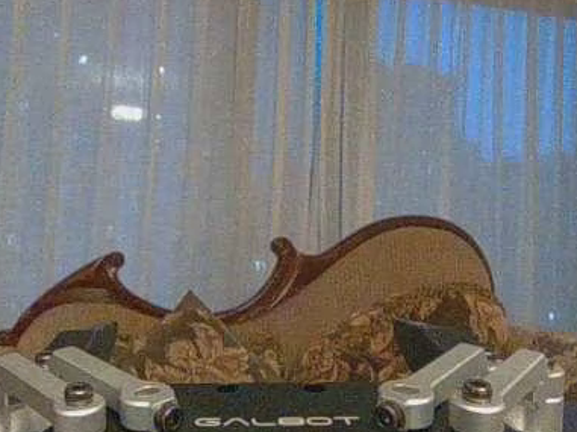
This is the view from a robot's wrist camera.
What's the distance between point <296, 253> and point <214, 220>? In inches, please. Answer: ~26.2 inches
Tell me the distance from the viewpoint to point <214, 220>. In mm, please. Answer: ~2644 millimetres
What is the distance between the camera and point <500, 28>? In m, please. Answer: ~3.106 metres
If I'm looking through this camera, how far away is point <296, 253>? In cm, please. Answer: ~209.1 centimetres
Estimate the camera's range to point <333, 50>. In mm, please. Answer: ~2819 millimetres
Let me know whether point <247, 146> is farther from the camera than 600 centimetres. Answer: no
